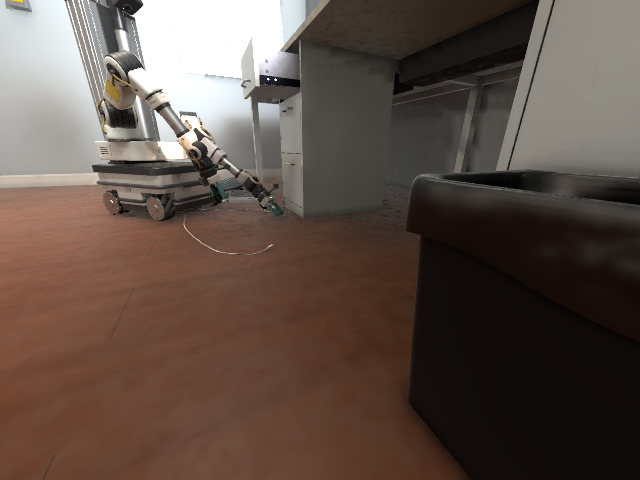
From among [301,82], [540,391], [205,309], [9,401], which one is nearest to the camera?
[540,391]

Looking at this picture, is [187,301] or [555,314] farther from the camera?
[187,301]

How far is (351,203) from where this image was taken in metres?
1.287

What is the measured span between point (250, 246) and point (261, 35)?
260.2cm

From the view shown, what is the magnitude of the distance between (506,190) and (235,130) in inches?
112.90

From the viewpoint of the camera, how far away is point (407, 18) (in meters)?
0.782

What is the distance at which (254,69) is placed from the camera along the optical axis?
3.022 ft

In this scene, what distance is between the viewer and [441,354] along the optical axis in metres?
0.255

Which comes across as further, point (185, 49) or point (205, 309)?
point (185, 49)

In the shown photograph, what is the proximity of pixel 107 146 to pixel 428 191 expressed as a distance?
1373 millimetres

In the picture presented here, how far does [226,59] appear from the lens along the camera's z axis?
7.681ft

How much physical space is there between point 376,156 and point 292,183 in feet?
1.518

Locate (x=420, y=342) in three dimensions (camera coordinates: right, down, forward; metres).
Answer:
(0.118, 0.120, 0.281)

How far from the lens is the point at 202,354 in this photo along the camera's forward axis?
1.328 ft

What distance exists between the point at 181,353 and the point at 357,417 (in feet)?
0.987

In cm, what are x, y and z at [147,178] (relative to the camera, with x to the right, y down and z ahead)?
(-76.3, -27.2, 106.2)

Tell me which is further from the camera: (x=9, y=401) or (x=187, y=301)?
(x=187, y=301)

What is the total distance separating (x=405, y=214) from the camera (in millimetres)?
1288

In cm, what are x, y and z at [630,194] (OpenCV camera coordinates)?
(31.0, -4.5, 24.0)

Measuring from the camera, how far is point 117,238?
0.915 m

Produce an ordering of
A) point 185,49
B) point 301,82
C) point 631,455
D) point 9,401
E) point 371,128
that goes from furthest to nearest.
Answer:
point 185,49, point 371,128, point 301,82, point 9,401, point 631,455

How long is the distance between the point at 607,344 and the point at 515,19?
40.35 inches

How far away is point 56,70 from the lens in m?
1.914
